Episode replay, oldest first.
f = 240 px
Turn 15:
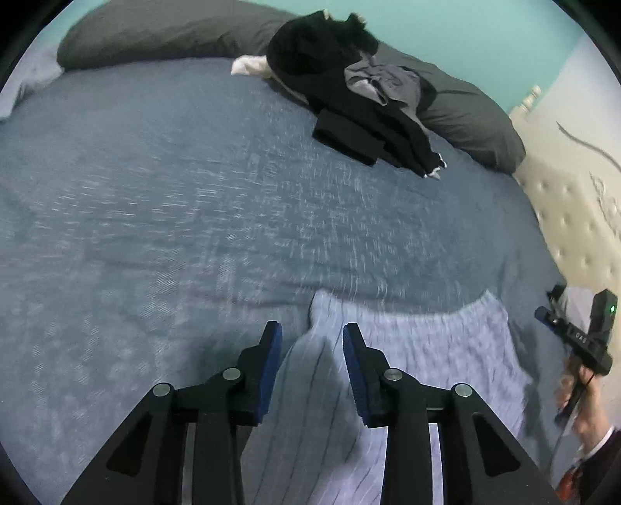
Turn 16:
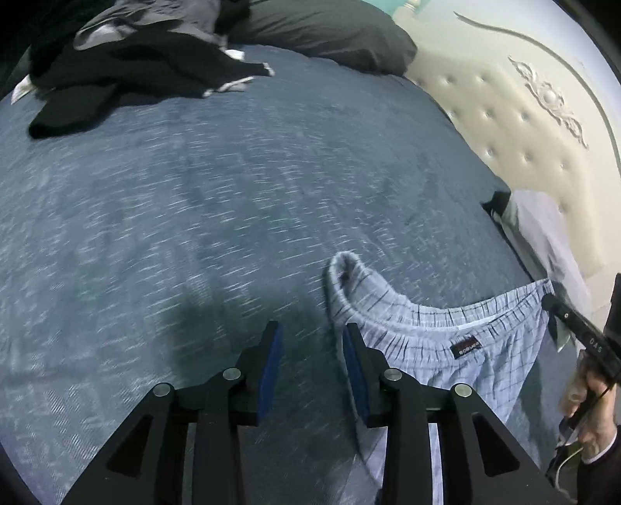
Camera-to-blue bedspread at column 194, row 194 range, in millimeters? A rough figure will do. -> about 156 mm
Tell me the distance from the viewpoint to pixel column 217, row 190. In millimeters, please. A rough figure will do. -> about 167 mm
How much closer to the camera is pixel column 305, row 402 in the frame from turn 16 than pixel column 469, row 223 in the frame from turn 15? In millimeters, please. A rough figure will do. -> 289 mm
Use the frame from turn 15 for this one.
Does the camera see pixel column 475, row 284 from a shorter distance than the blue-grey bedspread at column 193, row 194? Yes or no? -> no
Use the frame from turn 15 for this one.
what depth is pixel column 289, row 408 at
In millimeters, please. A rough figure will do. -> about 143 mm
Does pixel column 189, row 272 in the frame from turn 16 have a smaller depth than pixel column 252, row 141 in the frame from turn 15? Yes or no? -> yes
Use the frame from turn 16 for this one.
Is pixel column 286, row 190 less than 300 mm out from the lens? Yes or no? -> yes
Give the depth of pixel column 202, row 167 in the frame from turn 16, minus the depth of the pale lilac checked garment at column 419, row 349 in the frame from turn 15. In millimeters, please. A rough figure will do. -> -33 mm
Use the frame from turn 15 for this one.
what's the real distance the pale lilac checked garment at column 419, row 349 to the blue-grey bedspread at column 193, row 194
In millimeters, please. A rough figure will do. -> about 264 mm
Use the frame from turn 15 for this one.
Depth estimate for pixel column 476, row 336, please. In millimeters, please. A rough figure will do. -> about 239 mm
